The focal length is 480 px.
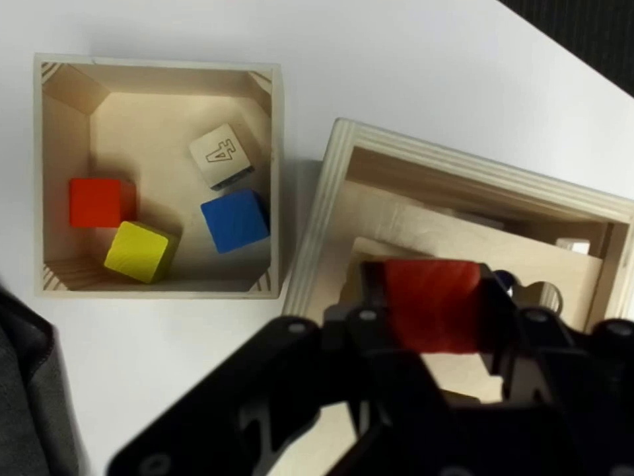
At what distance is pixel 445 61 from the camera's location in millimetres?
339

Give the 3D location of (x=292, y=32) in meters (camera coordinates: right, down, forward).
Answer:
(-0.017, -0.141, 0.334)

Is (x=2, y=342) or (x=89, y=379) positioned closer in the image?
(x=2, y=342)

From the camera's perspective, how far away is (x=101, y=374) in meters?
0.335

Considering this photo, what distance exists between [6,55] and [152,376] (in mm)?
234

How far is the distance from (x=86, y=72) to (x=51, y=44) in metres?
0.070

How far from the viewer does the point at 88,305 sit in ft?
1.094

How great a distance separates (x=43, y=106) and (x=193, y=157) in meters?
0.083

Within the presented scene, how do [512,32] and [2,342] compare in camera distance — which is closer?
[2,342]

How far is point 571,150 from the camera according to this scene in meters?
0.346

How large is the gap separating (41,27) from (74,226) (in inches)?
5.46

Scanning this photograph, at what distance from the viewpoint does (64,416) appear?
32.5cm

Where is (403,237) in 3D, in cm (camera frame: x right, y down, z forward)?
(3.8, 0.0, 21.0)

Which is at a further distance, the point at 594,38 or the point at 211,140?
the point at 594,38

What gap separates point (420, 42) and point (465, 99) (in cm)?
5.1

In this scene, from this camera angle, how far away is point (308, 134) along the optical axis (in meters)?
0.337

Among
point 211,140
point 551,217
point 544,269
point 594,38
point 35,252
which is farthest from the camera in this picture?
point 594,38

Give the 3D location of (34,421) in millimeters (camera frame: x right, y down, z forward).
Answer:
(-176, 114, 308)

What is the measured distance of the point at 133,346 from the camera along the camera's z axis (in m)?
0.336

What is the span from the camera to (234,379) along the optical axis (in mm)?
101

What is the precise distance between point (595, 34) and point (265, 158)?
120.9 cm

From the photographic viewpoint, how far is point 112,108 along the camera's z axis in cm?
32.8

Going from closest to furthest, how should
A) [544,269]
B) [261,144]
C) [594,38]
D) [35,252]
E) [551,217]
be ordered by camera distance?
1. [544,269]
2. [551,217]
3. [35,252]
4. [261,144]
5. [594,38]
